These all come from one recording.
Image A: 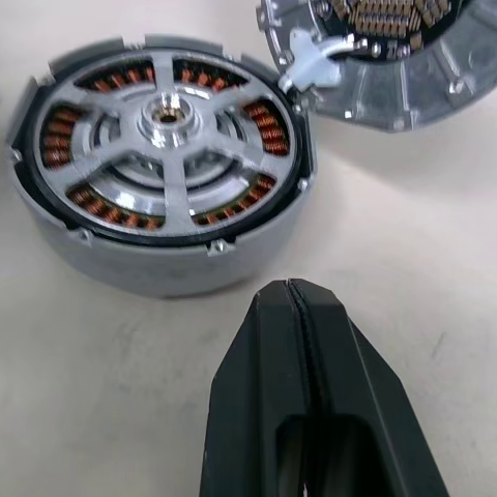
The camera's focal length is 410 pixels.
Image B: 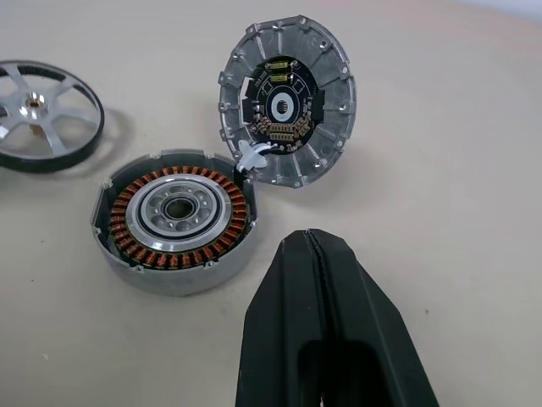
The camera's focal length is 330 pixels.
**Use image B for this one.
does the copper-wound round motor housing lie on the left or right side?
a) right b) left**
b

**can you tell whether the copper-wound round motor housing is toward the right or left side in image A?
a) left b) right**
a

